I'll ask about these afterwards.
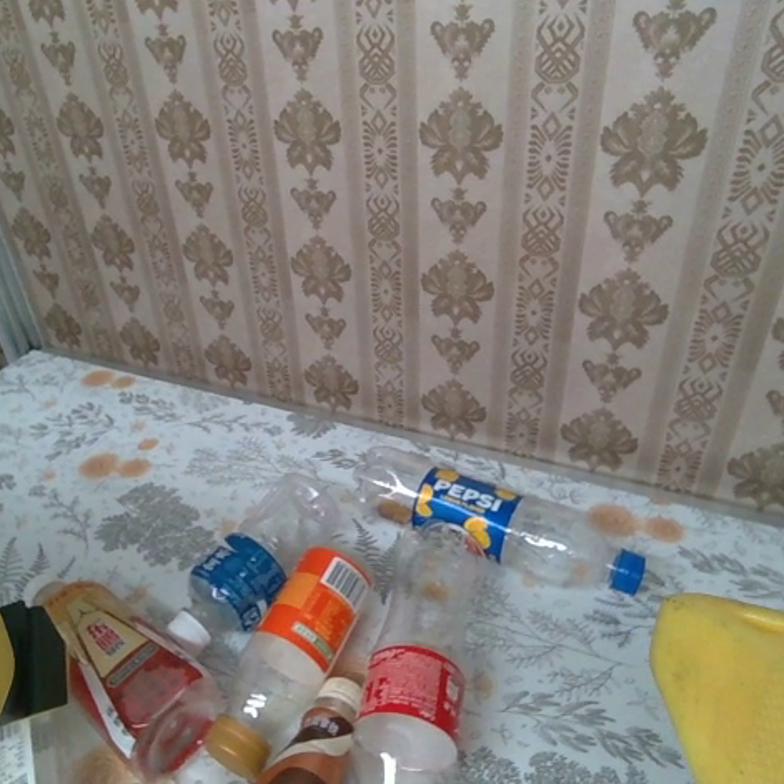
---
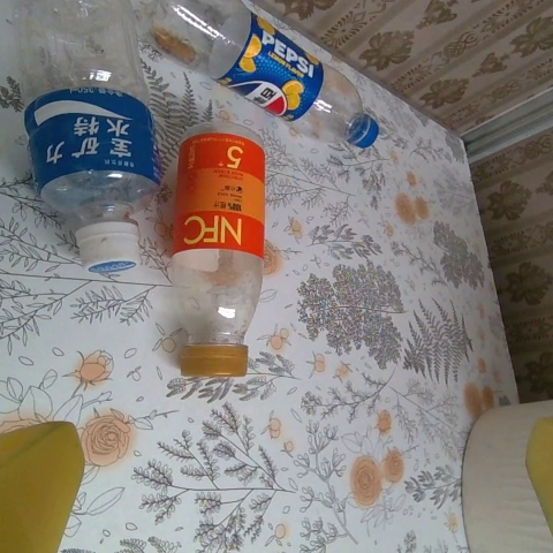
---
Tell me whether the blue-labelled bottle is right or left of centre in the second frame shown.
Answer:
left
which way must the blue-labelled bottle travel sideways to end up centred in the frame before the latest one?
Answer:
left
